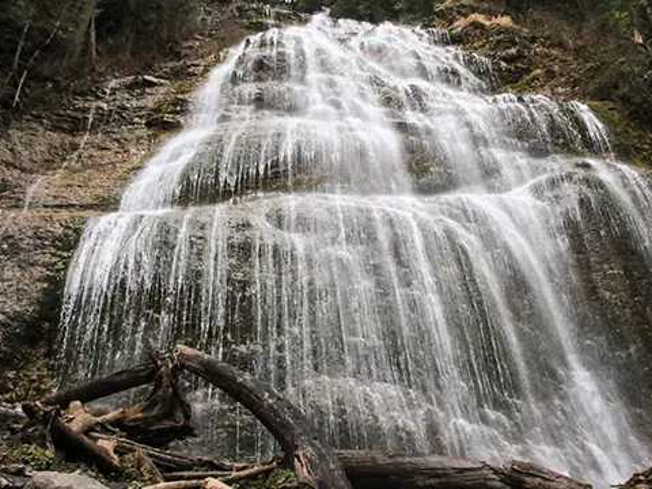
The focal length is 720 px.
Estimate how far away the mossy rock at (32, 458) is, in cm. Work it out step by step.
Opposite edges: (1, 450), (56, 458)
Physical size ≈ 34.4 cm
Size in the image = √((56 - 1)² + (458 - 450)²) = 56 px
Distance from the camera = focal length · physical size / size in the image = 720 · 34.4 / 56 = 442.3 cm
